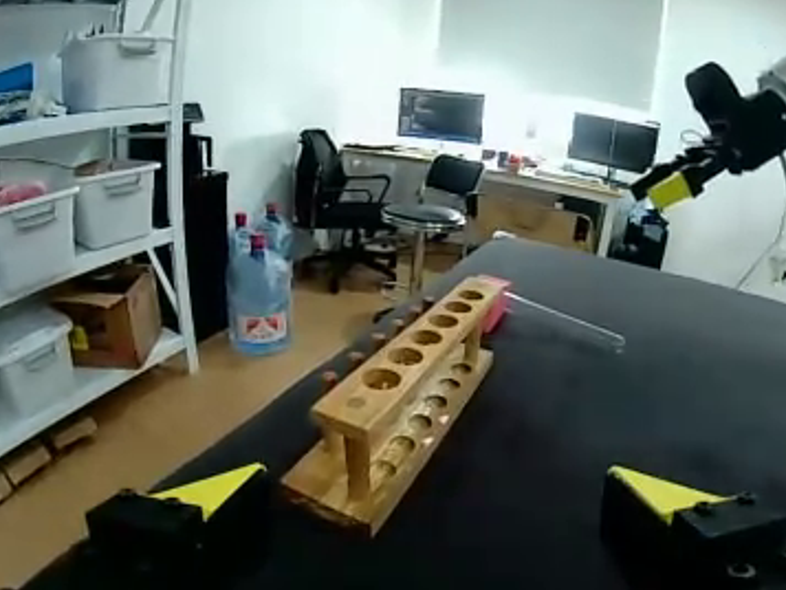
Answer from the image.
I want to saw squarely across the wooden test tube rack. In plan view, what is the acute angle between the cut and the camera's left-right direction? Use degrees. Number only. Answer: 28
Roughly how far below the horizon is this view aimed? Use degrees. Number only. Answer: 23
